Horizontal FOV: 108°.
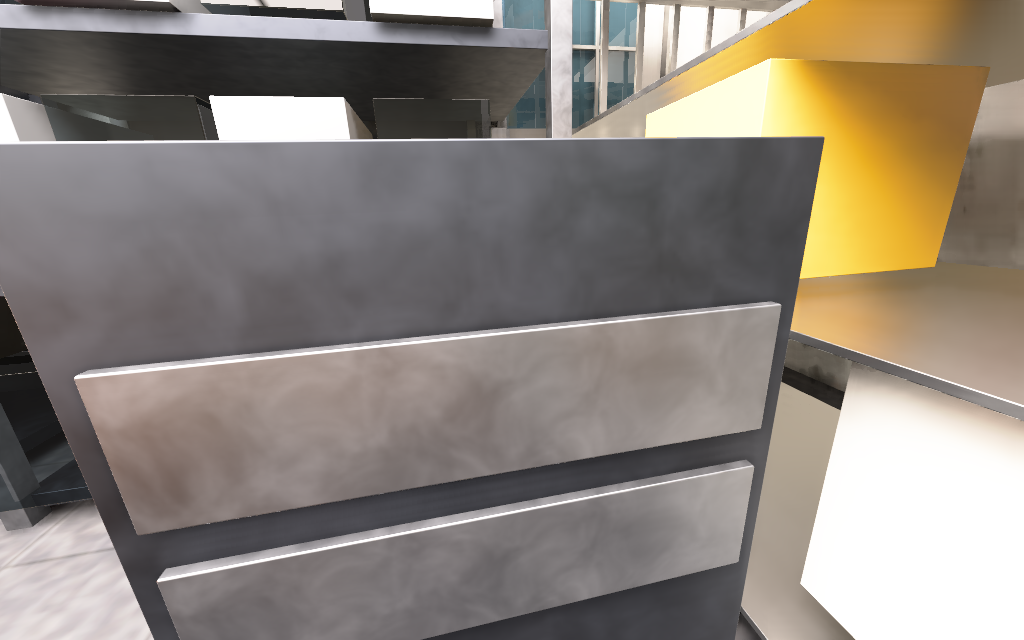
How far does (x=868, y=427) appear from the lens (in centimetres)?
55.1

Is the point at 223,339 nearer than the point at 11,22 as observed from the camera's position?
Yes

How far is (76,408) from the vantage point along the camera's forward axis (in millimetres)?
236

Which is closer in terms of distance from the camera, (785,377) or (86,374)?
(86,374)

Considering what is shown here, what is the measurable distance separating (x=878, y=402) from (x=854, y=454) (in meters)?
0.10

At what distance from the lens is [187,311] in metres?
0.23

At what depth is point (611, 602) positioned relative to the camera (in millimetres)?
384

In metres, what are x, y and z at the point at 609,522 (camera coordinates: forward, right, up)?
(0.340, 0.089, -0.184)

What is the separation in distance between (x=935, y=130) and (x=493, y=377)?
3.067 feet

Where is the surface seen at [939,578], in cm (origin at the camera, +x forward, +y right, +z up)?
(48.6, 55.6, -33.6)

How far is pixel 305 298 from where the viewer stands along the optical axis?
0.25 metres

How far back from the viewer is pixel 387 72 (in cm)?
113.5

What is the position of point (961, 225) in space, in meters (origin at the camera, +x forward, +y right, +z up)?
(1.193, 1.436, 0.302)

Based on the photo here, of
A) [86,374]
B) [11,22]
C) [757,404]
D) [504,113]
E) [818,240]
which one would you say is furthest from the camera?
[504,113]

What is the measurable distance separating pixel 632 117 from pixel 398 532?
1.19 meters

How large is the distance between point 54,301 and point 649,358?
39.0cm

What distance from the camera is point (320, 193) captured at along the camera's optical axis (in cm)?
23.1

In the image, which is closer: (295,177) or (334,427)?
(295,177)

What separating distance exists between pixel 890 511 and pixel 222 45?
1616mm

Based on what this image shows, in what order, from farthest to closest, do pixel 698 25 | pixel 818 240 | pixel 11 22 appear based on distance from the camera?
1. pixel 698 25
2. pixel 11 22
3. pixel 818 240

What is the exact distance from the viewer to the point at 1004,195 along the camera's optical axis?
1097mm

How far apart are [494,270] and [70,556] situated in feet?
4.79

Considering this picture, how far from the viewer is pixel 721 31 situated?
205.3 cm
